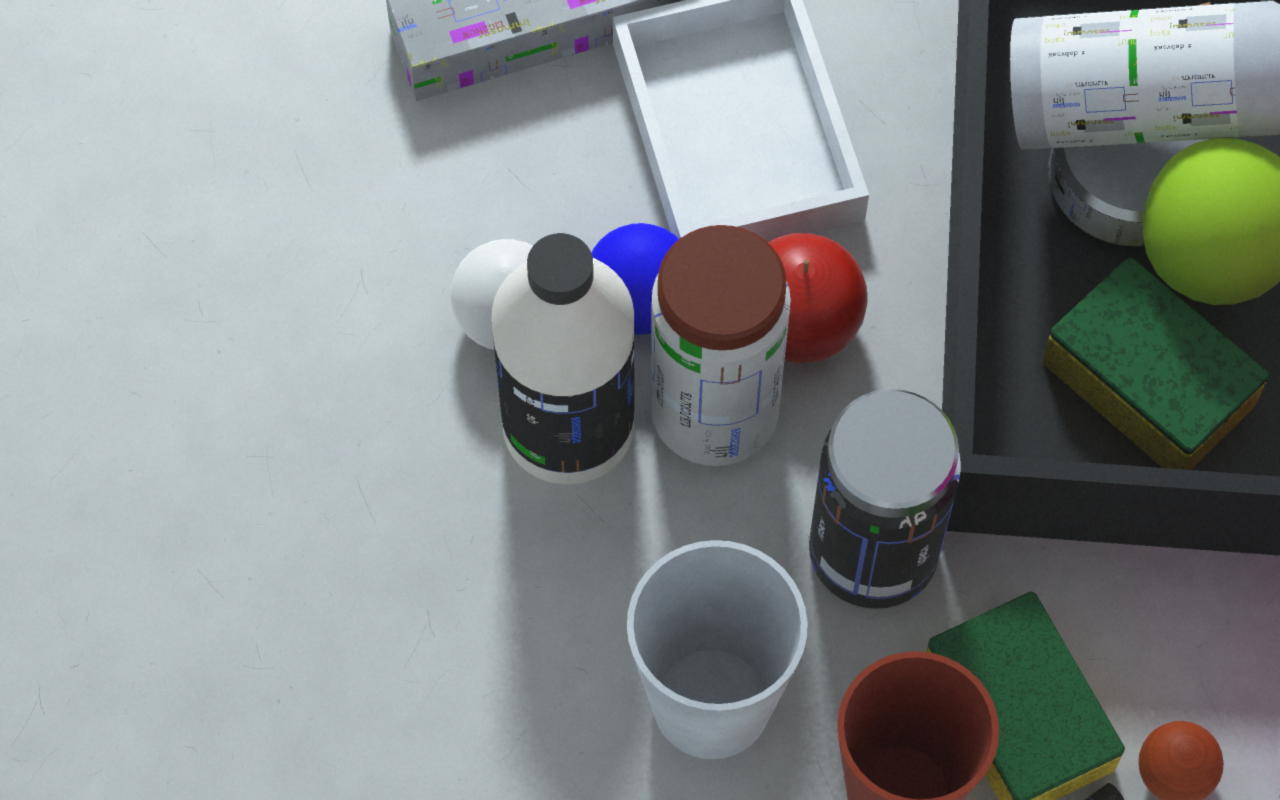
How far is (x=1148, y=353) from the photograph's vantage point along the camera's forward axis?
1473 mm

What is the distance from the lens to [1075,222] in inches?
60.61

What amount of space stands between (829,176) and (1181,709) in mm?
335

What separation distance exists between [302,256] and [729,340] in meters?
0.286

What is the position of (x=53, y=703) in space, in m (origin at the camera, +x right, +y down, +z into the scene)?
(-0.285, 0.147, 1.441)

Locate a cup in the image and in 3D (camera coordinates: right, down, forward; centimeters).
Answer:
(916, 730), at (13.1, 15.7, 140.9)

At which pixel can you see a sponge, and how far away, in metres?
(1034, 702), 1.407 metres

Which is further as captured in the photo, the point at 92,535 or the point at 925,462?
the point at 92,535

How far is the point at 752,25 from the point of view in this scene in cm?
159.6

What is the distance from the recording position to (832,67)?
158.9 centimetres

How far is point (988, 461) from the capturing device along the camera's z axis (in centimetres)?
141.2

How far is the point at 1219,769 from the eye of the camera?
139.6 cm

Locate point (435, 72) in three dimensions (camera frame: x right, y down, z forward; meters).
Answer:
(-0.108, -0.172, 1.560)

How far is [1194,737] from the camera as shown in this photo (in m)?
1.394

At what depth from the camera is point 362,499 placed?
58.47 inches

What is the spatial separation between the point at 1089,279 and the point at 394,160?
0.369 m

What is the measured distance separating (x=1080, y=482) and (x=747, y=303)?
0.610ft

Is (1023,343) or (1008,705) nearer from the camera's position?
(1008,705)

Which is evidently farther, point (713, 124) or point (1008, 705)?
point (713, 124)
